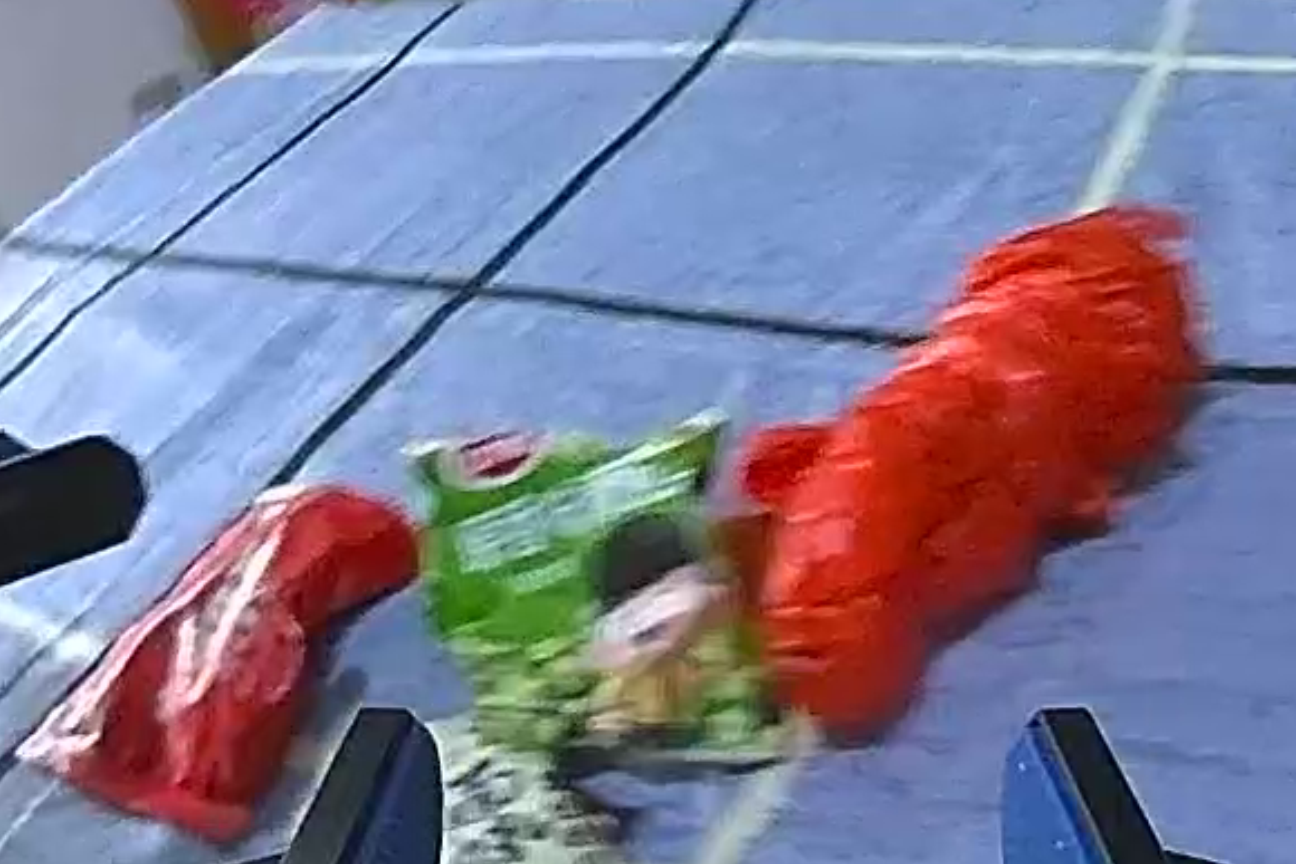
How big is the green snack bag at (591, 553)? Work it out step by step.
Real size ≈ 6.0 cm
Opposite edges: (582, 436), (609, 754)
Apparent size = √((609 − 582)² + (754 − 436)²) = 319 px
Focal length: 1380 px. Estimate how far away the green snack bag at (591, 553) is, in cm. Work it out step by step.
Depth = focal length × real size / apparent size = 1380 × 6.0 / 319 = 26.0 cm
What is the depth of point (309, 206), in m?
0.477
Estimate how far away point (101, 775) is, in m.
0.268
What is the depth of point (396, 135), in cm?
50.8
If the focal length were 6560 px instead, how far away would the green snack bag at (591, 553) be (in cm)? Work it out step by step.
Depth = focal length × real size / apparent size = 6560 × 6.0 / 319 = 123.4 cm
